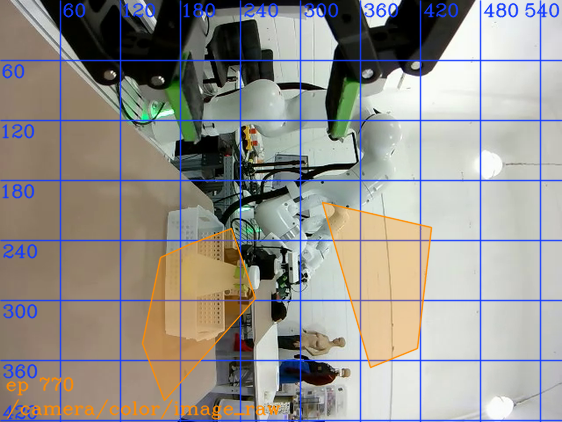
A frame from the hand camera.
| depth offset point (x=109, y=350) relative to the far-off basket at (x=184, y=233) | -24 cm |
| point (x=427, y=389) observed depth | 307 cm |
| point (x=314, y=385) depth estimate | 316 cm |
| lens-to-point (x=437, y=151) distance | 389 cm |
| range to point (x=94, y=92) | 41 cm |
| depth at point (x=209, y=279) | 65 cm |
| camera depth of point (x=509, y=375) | 287 cm |
